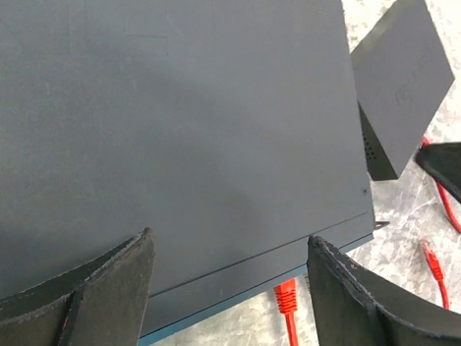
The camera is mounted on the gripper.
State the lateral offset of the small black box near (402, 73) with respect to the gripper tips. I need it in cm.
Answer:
right: 14.0
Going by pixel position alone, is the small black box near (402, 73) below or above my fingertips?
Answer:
above
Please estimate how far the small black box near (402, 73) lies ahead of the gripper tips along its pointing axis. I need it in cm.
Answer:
21.5
